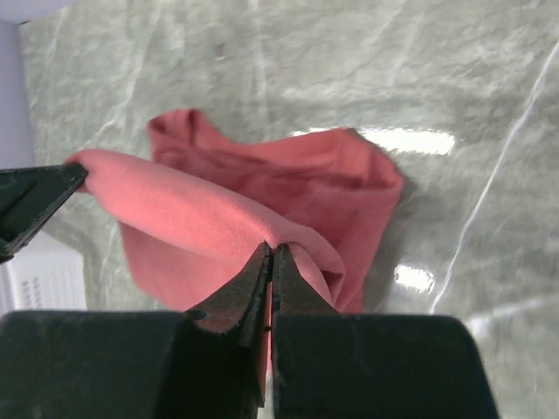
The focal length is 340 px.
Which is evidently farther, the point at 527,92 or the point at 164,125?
the point at 164,125

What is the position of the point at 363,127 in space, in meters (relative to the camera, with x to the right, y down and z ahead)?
(0.053, -0.056, 0.237)

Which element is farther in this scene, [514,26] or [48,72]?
[48,72]

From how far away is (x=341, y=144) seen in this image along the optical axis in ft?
0.791

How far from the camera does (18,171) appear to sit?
26.9cm

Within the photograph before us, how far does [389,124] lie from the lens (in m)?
0.226

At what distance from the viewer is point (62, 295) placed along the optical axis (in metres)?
0.530

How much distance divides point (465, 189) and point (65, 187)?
0.300 metres

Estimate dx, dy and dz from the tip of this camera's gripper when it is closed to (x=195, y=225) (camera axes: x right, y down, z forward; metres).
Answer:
(-0.046, -0.008, 0.045)

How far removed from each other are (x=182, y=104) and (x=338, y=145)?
0.188 m

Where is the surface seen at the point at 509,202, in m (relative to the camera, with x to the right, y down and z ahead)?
(0.126, -0.003, 0.192)

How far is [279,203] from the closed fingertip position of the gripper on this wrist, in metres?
0.120

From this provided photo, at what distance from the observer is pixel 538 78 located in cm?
17.5

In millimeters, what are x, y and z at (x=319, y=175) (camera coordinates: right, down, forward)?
(24, -23, 253)

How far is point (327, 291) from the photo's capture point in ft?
0.577

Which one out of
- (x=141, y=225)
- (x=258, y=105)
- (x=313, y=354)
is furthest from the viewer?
(x=258, y=105)

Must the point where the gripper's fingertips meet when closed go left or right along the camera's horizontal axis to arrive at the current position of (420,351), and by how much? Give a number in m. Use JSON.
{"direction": "right", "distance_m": 0.018}

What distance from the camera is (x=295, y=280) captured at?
98 millimetres

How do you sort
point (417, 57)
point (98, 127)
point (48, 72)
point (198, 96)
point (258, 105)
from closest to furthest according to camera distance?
1. point (417, 57)
2. point (258, 105)
3. point (198, 96)
4. point (98, 127)
5. point (48, 72)

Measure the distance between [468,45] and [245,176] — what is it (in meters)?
0.179

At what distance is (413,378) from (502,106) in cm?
20.3

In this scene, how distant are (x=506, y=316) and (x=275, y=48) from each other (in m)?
0.246

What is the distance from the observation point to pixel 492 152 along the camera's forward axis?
193 millimetres

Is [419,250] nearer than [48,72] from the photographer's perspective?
Yes

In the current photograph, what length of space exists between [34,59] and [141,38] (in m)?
0.321

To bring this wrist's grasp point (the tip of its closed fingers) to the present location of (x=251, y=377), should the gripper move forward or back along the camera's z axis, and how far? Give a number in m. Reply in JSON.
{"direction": "back", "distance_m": 0.087}

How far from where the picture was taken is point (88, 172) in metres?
0.284
